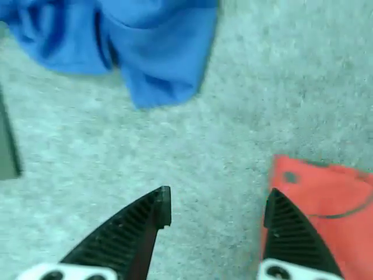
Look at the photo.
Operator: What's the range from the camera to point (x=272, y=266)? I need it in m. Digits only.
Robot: 0.073
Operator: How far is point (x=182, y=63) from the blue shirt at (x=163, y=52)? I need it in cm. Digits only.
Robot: 1.4
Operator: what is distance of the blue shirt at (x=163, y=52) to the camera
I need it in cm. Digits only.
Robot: 15.9
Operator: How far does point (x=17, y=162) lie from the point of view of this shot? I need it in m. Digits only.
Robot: 0.208
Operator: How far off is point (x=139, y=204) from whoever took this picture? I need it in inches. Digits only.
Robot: 4.3
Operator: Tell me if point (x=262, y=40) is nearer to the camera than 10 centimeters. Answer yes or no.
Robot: No.
